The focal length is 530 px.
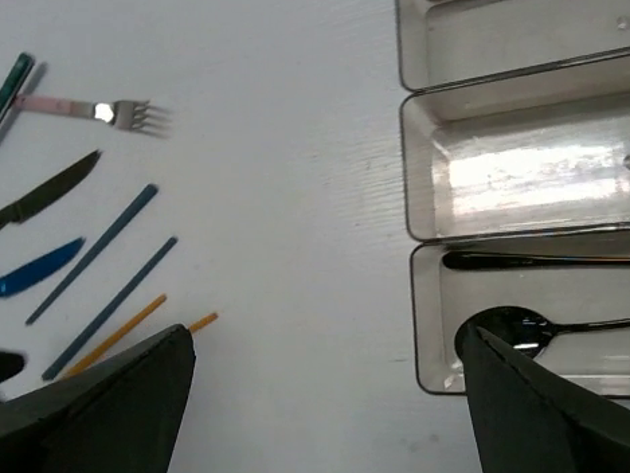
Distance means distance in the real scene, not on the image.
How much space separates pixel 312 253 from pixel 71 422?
0.283 metres

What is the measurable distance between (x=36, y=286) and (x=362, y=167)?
322mm

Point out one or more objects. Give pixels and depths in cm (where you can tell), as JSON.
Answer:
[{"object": "black knife", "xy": [28, 202], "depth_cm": 48.9}, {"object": "clear divided tray", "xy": [406, 204]}, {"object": "pink-handled fork", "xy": [82, 109], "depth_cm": 46.3}]

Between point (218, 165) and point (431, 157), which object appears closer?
point (431, 157)

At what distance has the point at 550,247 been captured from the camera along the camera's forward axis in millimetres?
294

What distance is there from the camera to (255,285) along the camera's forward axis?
382mm

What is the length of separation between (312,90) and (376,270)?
0.133 metres

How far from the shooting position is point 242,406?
1.250 ft

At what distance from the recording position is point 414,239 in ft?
1.094

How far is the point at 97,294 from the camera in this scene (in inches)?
17.71

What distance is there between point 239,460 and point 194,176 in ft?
0.706

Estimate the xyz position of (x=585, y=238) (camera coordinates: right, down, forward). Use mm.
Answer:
(152, 1, 286)

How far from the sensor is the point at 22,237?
0.494m

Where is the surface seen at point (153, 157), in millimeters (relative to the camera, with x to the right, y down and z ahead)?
(-127, -62, 431)

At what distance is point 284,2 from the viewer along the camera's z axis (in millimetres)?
388

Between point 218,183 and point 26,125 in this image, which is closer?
point 218,183

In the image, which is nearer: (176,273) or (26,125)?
(176,273)

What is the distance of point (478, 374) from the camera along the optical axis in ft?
0.414
